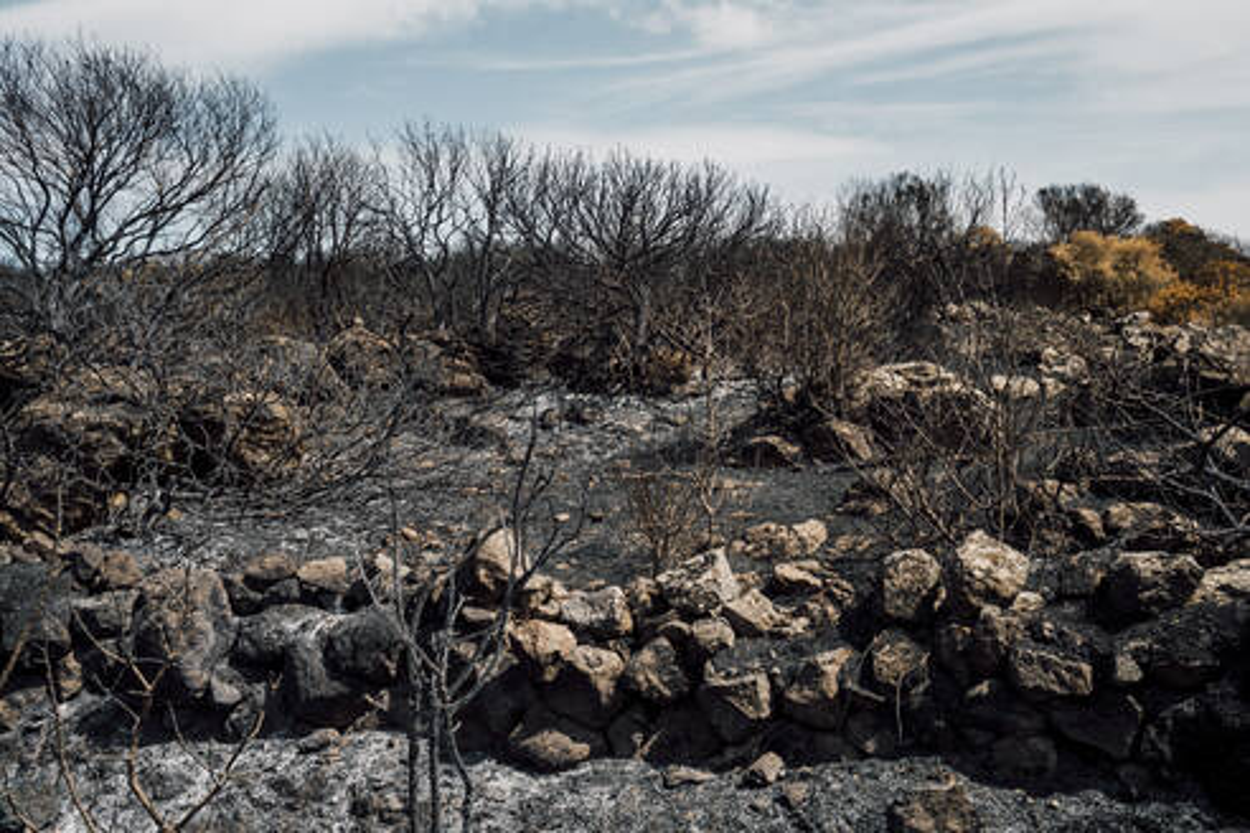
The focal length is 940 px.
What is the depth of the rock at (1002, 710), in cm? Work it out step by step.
Edge pixels: (973, 685), (1038, 733)
Real span ≈ 31.1 cm
Span in pixels = √((1038 − 973)² + (733 − 685)²) = 81 px
Depth = focal length × real span ÷ span in pixels = 940 × 31.1 ÷ 81 = 360.9 cm
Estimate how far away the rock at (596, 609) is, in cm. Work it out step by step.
Edge pixels: (558, 614), (632, 614)
Real span ≈ 33.6 cm
Span in pixels = 632 − 558 = 74 px
Depth = focal length × real span ÷ span in pixels = 940 × 33.6 ÷ 74 = 426.8 cm
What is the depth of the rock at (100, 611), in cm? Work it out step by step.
Edge pixels: (72, 614), (134, 614)
Real span ≈ 30.8 cm
Span in pixels = 134 − 72 = 62 px
Depth = focal length × real span ÷ span in pixels = 940 × 30.8 ÷ 62 = 467.0 cm
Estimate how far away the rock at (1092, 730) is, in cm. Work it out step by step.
Edge pixels: (1050, 721), (1143, 721)
Real span ≈ 34.3 cm
Span in pixels = 1143 − 1050 = 93 px
Depth = focal length × real span ÷ span in pixels = 940 × 34.3 ÷ 93 = 346.7 cm
